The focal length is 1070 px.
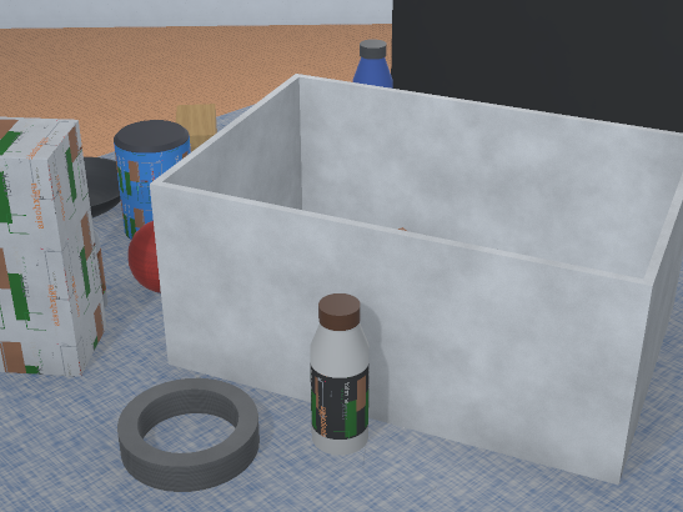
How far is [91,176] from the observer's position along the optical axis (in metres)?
1.191

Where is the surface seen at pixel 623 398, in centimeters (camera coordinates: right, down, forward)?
(19.6, 9.9, 74.1)

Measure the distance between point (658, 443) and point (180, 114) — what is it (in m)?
0.670

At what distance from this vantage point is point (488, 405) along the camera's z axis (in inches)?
31.13

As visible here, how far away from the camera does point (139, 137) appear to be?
1046 mm

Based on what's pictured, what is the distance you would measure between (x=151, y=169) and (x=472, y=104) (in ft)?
1.032

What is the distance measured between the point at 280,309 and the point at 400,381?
0.108 meters

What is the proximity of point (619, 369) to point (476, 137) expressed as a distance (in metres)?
0.315

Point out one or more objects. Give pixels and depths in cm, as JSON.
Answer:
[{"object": "box", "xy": [33, 244], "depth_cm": 83.1}, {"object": "bottle", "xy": [340, 377], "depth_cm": 77.0}]

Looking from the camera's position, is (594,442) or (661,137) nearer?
(594,442)

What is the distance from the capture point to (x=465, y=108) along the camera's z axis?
0.967 meters

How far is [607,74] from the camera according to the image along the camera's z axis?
1313 mm

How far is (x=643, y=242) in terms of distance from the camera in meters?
0.958

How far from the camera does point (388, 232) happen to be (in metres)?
0.755

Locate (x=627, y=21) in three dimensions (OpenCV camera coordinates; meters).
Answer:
(0.338, -0.277, 1.267)

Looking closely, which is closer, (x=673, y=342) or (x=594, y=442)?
(x=594, y=442)

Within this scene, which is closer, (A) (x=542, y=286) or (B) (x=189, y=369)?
(A) (x=542, y=286)

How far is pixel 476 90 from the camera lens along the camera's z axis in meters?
1.481
